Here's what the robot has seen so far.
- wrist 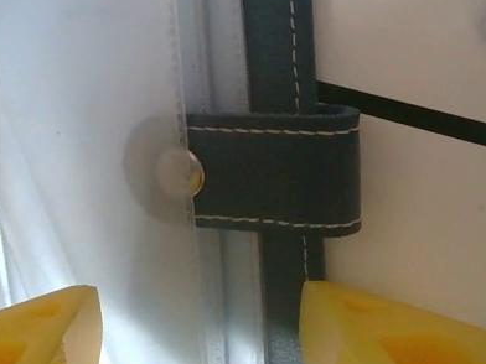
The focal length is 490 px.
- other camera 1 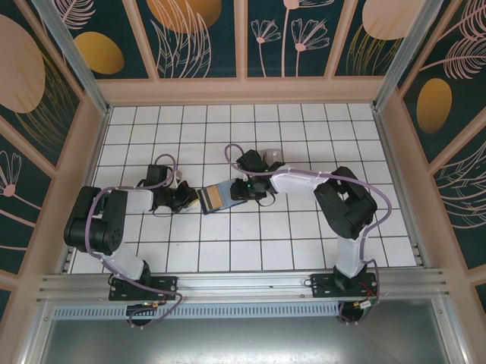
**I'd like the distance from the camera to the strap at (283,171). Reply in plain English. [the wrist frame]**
Looks like 8.5 cm.

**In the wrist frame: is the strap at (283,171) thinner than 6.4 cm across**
Yes.

